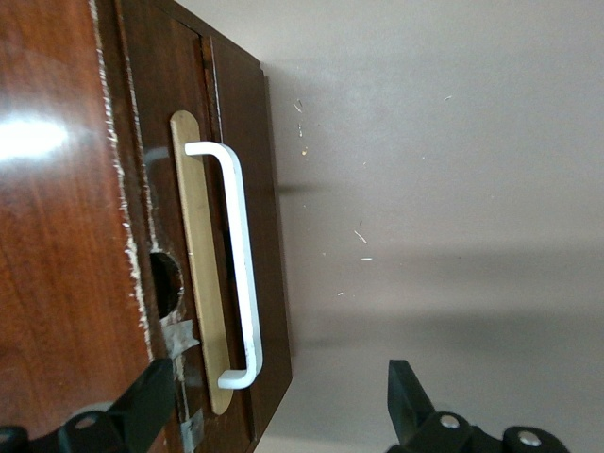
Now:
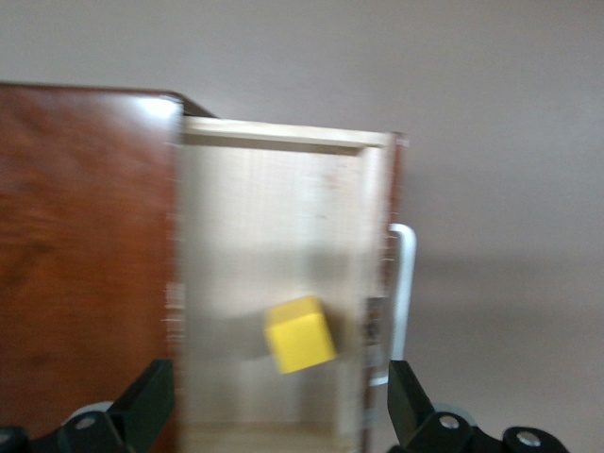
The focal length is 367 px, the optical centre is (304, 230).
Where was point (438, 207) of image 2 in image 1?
[580, 117]
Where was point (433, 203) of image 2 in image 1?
[571, 112]
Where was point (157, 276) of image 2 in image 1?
[110, 232]
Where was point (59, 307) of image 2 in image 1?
[15, 284]
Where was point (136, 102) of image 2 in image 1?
out of view
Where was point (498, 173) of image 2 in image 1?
out of view
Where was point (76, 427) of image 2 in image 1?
on the gripper
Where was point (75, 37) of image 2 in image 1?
out of view
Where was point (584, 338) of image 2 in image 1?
out of view
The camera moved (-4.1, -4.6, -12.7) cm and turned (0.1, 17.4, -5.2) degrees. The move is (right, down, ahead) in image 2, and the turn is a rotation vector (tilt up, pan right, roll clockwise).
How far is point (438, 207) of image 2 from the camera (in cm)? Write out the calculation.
Match in image 1: (580, 117)
Lens distortion: small
Corrected for the turn = (580, 117) rotated by (-0.1, -17.4, 5.2) degrees = (441, 152)
Shift in y = 152 - 207 = -55 px
Pixels from centre = 152 - 230 = -78 px
Depth = (focal length × move down - pixels from centre × move ahead) / shift = (367 × (-4.6) - (-78) × (-12.7)) / (-55) = (-1688.2 - 990.6) / (-55) = -2678.8 / (-55) = 48.7 cm
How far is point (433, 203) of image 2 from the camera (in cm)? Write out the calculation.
Match in image 1: (571, 112)
Lens distortion: small
Corrected for the turn = (571, 112) rotated by (-0.1, -17.4, 5.2) degrees = (435, 147)
Shift in y = 147 - 203 = -56 px
Pixels from centre = 147 - 230 = -83 px
Depth = (focal length × move down - pixels from centre × move ahead) / shift = (367 × (-4.6) - (-83) × (-12.7)) / (-56) = (-1688.2 - 1054.1) / (-56) = -2742.3 / (-56) = 49.0 cm
